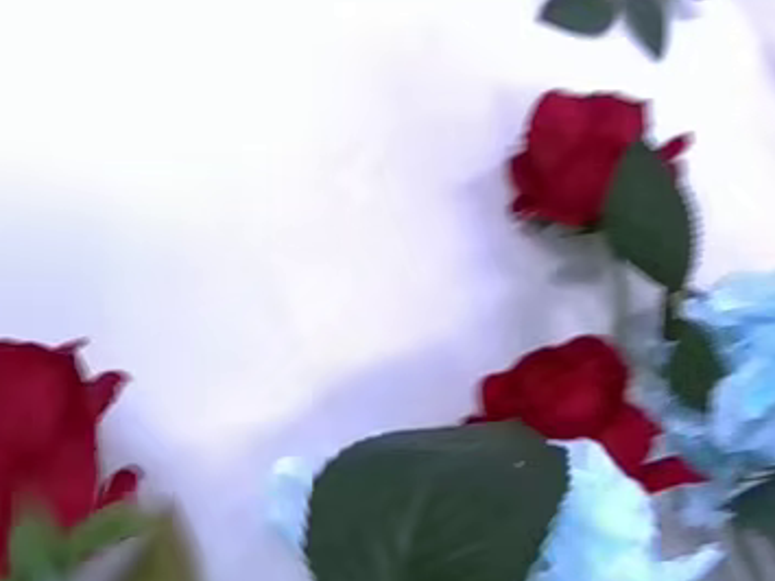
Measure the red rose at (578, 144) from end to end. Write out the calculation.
Real span ≈ 6.7 cm
Edge pixels: (543, 219), (602, 95)
Apparent span = √((602 - 543)² + (219 - 95)²) = 137 px
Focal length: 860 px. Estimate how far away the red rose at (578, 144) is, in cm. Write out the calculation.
Depth = focal length · real span / apparent span = 860 · 6.7 / 137 = 42.1 cm
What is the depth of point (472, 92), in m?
0.48
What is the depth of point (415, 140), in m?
0.44
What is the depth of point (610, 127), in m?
0.41
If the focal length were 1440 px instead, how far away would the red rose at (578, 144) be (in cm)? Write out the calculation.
Depth = focal length · real span / apparent span = 1440 · 6.7 / 137 = 70.4 cm
